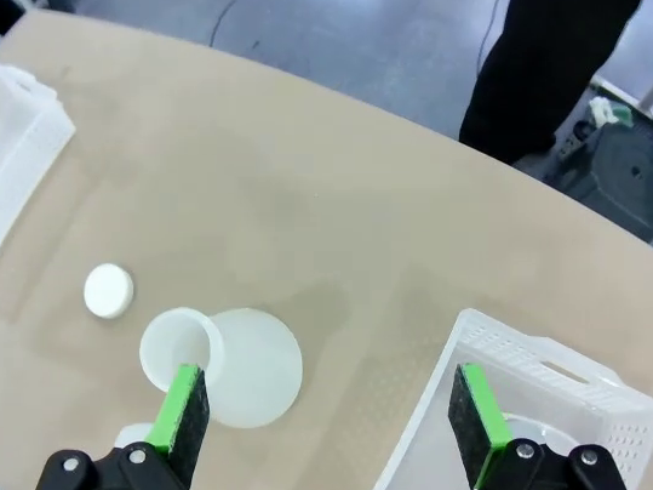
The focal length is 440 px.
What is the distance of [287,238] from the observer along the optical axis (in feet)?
1.36

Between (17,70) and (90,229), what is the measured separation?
24.9 centimetres

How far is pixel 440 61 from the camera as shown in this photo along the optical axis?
61.38 inches

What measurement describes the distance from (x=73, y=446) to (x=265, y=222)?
1.006 feet

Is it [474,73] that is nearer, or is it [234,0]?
[474,73]

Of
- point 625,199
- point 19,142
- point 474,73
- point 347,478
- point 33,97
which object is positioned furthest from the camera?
point 474,73

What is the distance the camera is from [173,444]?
0.10 metres

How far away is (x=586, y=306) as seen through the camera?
0.38 m

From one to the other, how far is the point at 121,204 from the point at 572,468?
0.47 metres

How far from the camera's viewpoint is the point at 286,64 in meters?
1.59

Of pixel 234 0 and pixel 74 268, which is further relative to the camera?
pixel 234 0

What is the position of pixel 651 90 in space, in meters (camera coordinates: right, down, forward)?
(1.238, -0.597, 1.267)

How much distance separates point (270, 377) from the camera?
33.3 centimetres

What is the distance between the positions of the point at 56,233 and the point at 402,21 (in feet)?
5.36

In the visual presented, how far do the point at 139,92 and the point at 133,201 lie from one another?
0.15 metres

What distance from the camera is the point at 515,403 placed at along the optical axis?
35.3 centimetres

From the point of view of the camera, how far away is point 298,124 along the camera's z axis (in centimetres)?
45.6

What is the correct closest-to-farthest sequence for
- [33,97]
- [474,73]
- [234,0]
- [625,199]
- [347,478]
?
[347,478], [33,97], [625,199], [474,73], [234,0]

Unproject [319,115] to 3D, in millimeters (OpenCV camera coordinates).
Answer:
(-7, -139, 458)

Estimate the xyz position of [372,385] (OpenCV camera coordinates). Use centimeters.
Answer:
(4.1, 12.2, 36.8)

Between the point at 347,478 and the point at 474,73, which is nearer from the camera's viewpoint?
the point at 347,478

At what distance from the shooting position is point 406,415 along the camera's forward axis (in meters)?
0.36

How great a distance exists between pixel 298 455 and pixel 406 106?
1.37 m
